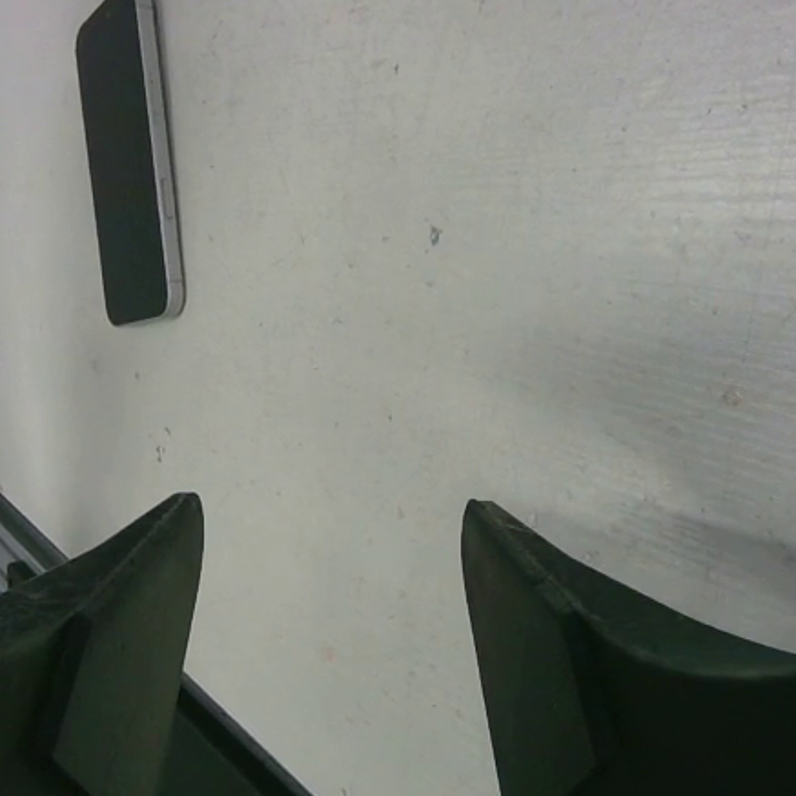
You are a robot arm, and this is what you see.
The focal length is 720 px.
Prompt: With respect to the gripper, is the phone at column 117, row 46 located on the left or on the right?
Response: Left.

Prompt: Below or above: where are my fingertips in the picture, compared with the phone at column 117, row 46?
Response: Below.

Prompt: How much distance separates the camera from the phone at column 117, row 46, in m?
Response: 0.318 m.

